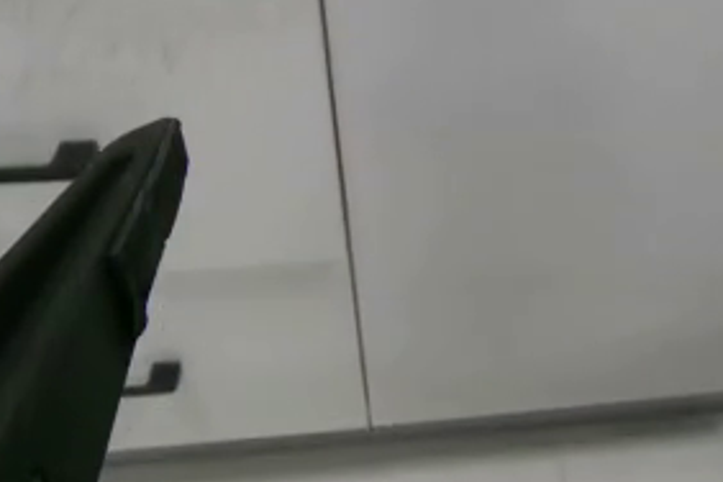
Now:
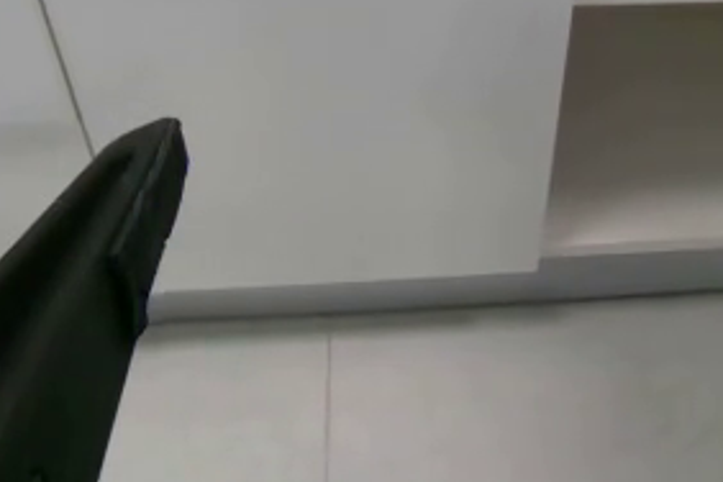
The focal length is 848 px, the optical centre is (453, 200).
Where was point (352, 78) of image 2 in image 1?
[677, 195]
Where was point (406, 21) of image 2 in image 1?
out of view
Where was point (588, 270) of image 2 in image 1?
out of view
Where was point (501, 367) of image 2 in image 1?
out of view
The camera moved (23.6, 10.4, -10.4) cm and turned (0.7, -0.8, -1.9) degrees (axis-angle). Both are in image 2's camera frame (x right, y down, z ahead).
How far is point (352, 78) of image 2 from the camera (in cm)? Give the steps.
Same point in image 1: (677, 195)
Lens distortion: small
With the camera's turn undone = (677, 195) rotated by (-0.7, 0.8, 1.9) degrees = (690, 213)
Shift in x = 690 - 352 = 338 px
Pixels from centre = 690 - 453 = 237 px
Depth = (focal length * move right - pixels from centre * move ahead) / shift = (848 * 23.6 - 237 * (-10.4)) / 338 = (20012.8 - (-2464.8)) / 338 = 22477.6 / 338 = 66.5 cm
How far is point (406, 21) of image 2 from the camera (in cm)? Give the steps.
Same point in image 1: out of view, so can't triangulate
Depth by eye ~ 63.8 cm
